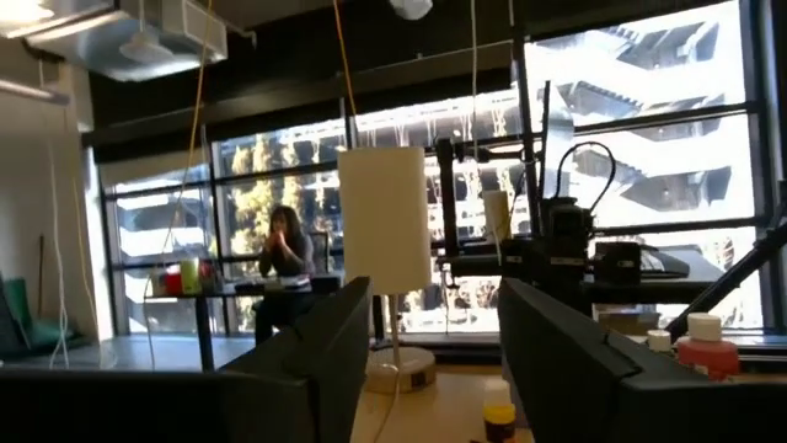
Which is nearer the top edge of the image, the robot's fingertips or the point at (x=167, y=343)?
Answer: The robot's fingertips.
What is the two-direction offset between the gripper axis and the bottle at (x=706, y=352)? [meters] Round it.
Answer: 0.30 m right, 0.20 m down.
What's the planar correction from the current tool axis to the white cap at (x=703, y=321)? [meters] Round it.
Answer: 0.30 m right, 0.17 m down.
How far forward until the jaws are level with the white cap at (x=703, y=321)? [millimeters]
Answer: Roughly 247 mm.
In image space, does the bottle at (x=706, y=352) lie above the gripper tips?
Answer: No.
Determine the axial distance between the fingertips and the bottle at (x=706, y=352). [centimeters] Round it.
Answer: Approx. 23 cm.
